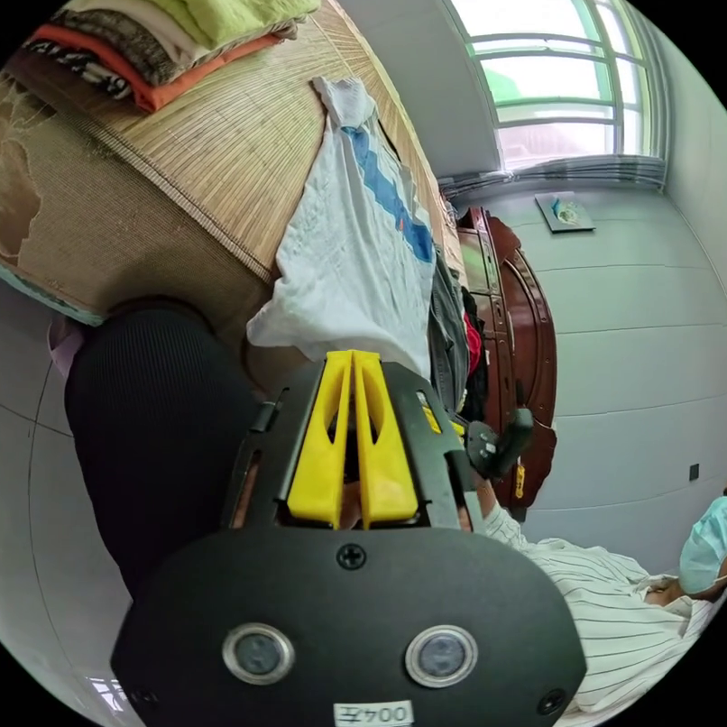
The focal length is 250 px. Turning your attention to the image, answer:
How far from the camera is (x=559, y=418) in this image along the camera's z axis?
73.57 inches

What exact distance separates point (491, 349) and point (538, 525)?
165.4cm

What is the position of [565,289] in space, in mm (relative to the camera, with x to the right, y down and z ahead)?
(2151, -772, 2136)

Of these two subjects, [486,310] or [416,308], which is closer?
[416,308]

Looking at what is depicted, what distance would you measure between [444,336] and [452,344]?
53 millimetres

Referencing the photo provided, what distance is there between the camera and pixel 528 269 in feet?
7.524

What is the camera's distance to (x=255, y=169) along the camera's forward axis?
26.2 cm

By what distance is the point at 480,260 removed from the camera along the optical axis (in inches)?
94.56

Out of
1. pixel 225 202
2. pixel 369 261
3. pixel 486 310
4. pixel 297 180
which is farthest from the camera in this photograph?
pixel 486 310

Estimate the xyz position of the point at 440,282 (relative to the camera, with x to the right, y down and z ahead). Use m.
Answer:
(0.371, -0.383, 1.144)

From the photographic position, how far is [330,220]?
0.419 meters

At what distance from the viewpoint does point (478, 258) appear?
7.927 ft

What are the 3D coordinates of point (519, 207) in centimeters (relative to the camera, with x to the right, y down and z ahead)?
(213.0, -207.4, 267.3)

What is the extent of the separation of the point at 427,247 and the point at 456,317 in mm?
343

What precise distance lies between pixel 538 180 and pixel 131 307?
14.046 feet

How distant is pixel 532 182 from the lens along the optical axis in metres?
2.520

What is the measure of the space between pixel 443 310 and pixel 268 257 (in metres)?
0.974

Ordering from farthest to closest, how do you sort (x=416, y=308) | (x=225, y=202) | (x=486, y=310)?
(x=486, y=310), (x=416, y=308), (x=225, y=202)

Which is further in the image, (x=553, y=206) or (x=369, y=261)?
(x=553, y=206)

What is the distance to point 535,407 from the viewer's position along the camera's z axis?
5.959 ft

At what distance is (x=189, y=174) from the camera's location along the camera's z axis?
0.178m

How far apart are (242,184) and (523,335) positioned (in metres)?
2.404
